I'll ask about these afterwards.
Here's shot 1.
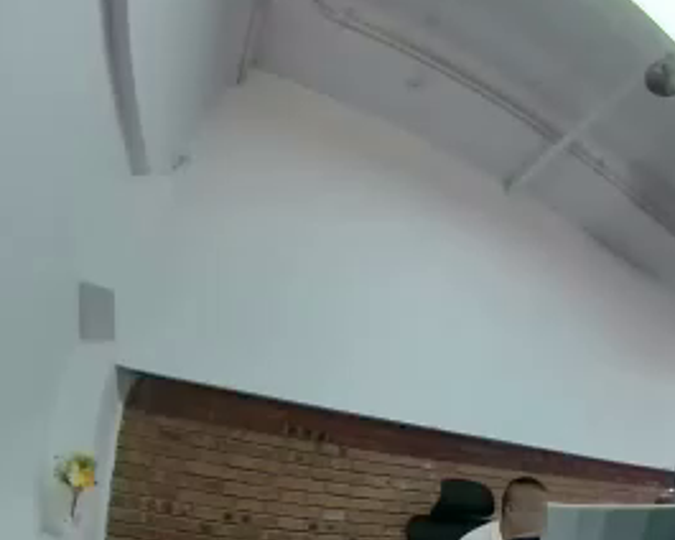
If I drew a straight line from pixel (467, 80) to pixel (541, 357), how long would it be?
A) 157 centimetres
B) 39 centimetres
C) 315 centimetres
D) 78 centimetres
A) 157 centimetres

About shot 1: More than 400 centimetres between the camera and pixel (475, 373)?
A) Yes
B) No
B) No

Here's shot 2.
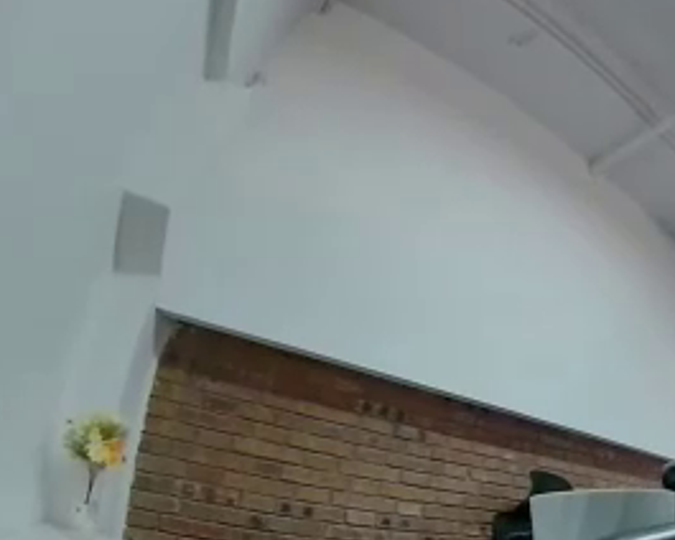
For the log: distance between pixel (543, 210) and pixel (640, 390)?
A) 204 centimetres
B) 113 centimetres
B) 113 centimetres

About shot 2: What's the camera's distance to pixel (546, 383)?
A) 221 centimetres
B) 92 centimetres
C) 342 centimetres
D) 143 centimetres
D) 143 centimetres

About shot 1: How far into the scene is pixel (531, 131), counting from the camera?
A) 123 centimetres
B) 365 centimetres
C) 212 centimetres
C) 212 centimetres

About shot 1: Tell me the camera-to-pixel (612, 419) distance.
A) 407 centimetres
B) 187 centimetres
B) 187 centimetres

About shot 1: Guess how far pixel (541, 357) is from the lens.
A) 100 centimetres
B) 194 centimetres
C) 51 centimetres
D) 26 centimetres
B) 194 centimetres

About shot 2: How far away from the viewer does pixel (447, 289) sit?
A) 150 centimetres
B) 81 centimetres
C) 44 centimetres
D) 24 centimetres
A) 150 centimetres

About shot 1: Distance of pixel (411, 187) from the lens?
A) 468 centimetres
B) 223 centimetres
B) 223 centimetres

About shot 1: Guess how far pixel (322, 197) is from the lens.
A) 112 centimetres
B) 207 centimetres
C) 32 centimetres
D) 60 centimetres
B) 207 centimetres

